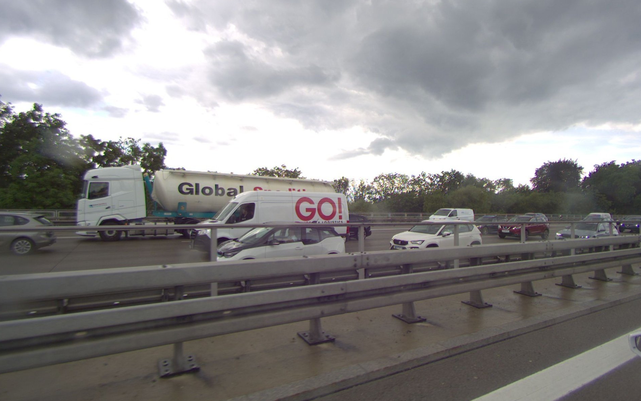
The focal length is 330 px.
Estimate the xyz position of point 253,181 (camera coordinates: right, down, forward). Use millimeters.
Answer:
(-4251, -1128, 21139)

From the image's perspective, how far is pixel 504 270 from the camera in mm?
4767

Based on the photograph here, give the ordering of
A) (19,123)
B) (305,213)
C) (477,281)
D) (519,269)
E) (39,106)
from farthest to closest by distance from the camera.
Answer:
(39,106)
(19,123)
(305,213)
(519,269)
(477,281)

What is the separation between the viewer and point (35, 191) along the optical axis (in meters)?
26.9

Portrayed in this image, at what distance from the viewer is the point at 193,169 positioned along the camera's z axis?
19256mm

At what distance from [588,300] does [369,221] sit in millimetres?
3459

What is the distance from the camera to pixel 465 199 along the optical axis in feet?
238

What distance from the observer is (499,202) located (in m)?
79.5

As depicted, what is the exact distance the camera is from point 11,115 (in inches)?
1155

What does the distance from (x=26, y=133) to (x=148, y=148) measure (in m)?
11.7

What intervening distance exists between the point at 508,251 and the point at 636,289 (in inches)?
112

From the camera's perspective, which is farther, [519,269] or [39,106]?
[39,106]

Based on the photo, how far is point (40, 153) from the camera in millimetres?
27337

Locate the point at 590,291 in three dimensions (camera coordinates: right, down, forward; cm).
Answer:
(457, 147, 558)

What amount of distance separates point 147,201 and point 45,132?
58.1 ft

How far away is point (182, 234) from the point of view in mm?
19473

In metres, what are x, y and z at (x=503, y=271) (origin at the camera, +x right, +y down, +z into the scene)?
(2.62, 0.98, 4.74)

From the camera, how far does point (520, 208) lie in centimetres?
7304

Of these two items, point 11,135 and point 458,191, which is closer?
point 11,135

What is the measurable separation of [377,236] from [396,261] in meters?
17.0

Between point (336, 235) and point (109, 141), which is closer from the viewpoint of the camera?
point (336, 235)

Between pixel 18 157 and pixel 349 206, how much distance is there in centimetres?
2771

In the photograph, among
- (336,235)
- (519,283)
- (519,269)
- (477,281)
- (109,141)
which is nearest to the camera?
(477,281)
